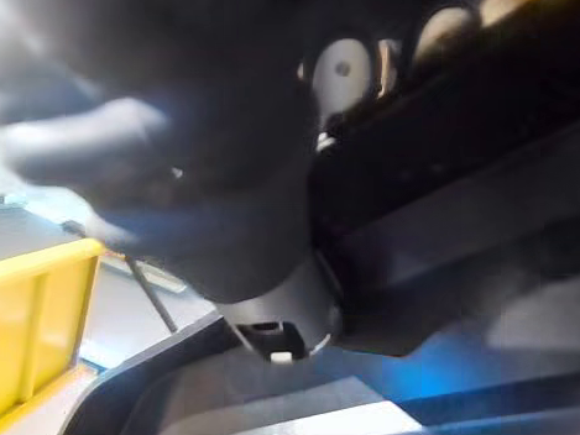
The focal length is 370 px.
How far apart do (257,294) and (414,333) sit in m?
0.049

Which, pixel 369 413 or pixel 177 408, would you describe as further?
pixel 177 408

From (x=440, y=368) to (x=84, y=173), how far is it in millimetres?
100

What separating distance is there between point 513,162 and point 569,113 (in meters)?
0.015

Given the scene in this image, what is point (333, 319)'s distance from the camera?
10.3 cm

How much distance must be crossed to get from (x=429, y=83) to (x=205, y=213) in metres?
0.061

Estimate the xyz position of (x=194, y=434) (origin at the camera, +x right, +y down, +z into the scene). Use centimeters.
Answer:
(-4.0, 9.2, 15.4)

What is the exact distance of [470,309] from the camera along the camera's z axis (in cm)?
10.0

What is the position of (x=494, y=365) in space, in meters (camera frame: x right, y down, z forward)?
(0.053, 0.039, 0.096)

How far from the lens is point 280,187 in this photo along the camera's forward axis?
0.239 feet

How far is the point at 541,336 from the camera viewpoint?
92 millimetres

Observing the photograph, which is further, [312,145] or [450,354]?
[450,354]

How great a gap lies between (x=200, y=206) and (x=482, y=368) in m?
0.084

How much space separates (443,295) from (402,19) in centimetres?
7.0

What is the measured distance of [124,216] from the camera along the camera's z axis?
0.072 m

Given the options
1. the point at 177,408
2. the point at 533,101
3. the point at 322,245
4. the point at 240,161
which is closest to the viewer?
the point at 240,161

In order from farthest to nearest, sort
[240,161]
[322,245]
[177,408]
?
[177,408] → [322,245] → [240,161]

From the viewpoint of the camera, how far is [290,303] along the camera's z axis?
0.093m

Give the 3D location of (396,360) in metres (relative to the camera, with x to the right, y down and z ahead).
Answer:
(0.032, 0.043, 0.111)

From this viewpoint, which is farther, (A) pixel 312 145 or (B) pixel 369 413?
(B) pixel 369 413

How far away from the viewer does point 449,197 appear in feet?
0.326

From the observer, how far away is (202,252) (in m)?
0.077

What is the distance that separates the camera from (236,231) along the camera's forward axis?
75 mm
